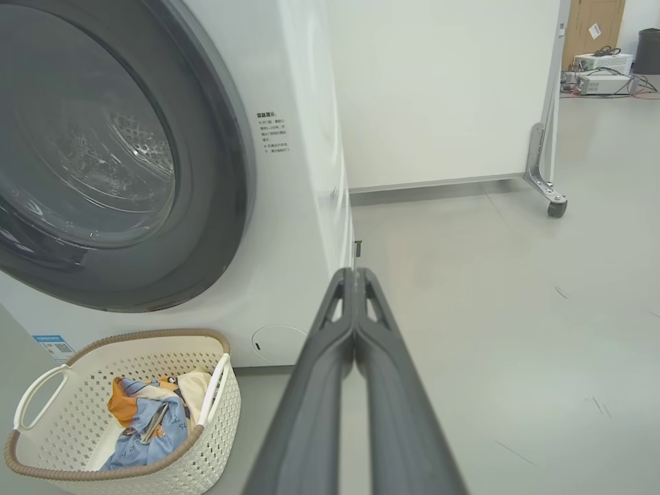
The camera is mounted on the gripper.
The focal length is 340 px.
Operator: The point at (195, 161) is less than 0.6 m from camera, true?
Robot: Yes
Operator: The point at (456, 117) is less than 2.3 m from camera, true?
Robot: Yes
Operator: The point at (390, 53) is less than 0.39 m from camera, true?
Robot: No
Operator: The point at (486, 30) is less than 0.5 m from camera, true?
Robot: No
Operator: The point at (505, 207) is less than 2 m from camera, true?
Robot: Yes
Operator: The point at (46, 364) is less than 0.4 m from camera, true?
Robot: No
